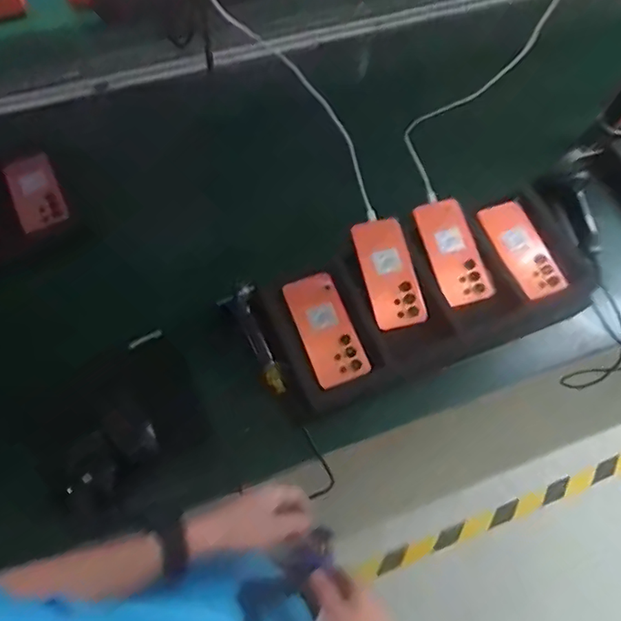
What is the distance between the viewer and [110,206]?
2.578 feet

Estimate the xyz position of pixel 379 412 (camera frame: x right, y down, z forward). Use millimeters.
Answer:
(97, 144, 705)

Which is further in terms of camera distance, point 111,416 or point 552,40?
point 552,40

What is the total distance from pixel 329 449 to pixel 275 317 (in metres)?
0.203

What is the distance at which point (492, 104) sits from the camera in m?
0.946

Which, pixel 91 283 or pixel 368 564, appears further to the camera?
pixel 368 564

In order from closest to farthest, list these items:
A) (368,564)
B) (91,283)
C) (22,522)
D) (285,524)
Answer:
(285,524) < (22,522) < (91,283) < (368,564)

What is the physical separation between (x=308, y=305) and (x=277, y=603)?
0.379m

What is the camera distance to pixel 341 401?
0.701 m

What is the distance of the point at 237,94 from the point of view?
734 millimetres

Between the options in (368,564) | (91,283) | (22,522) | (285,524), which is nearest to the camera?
(285,524)

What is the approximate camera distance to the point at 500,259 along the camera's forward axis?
0.783 metres

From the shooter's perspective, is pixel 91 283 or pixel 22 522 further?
pixel 91 283

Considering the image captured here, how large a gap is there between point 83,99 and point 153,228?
14.36 inches

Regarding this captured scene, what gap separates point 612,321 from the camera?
78.3cm

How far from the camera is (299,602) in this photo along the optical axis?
67.3cm

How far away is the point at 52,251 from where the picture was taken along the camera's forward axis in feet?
2.584

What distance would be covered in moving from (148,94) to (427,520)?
1.235m

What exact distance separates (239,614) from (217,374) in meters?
0.322

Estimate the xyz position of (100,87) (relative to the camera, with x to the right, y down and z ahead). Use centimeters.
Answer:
(-41.2, -43.6, 96.9)

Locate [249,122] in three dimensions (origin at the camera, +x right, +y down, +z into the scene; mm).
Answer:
(-93, -288, 756)

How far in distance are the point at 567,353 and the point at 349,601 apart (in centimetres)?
51.1

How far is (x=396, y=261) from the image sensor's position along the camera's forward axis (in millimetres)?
746
